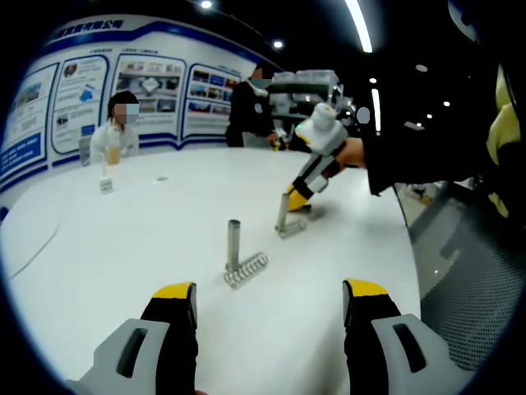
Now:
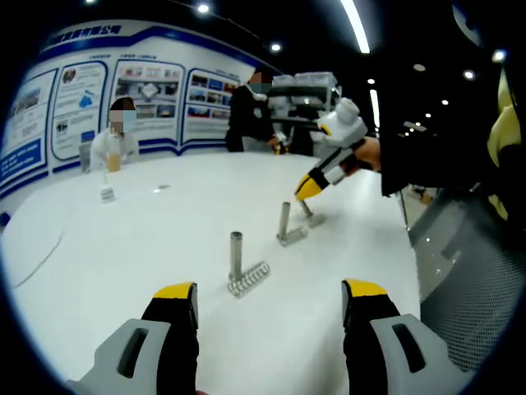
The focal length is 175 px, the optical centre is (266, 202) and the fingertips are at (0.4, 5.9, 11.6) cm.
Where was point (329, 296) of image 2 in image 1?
[329, 292]
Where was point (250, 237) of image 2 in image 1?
[248, 226]
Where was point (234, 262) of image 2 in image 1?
[231, 251]
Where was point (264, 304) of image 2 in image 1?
[261, 296]
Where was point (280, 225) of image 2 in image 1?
[279, 216]
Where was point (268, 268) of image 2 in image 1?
[266, 259]
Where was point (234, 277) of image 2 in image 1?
[231, 268]
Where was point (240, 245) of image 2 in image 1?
[238, 234]
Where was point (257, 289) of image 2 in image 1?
[254, 280]
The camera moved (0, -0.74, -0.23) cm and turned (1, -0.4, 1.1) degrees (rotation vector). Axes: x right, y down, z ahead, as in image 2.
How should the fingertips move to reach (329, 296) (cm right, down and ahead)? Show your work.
Match in image 1: (329, 292)
Lens distortion: too large to triangulate
Estimated depth ≈ 16.2 cm
Right of the camera ≈ 6.9 cm
Down from the camera ≈ 10.4 cm
From the fingertips = (right, down, depth) - fingertips = (6.9, 10.4, 16.2) - (0.4, 5.9, 11.6) = (6.5, 4.5, 4.6) cm
Would the fingertips close on that exact spot? no
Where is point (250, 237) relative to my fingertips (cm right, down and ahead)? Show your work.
Match in image 1: (248, 226)
Lens distortion: small
Without the rotation = (248, 226) rotated by (-1, 0.4, -1.1) degrees = (250, 229)
Disparity in y = 229 - 237 = -8 px, too small to triangulate
Estimated depth ≈ 26.2 cm
Right of the camera ≈ -2.5 cm
Down from the camera ≈ 5.4 cm
From the fingertips = (right, down, depth) - fingertips = (-2.5, 5.4, 26.2) - (0.4, 5.9, 11.6) = (-2.9, -0.5, 14.6) cm
Would the fingertips close on that exact spot? no
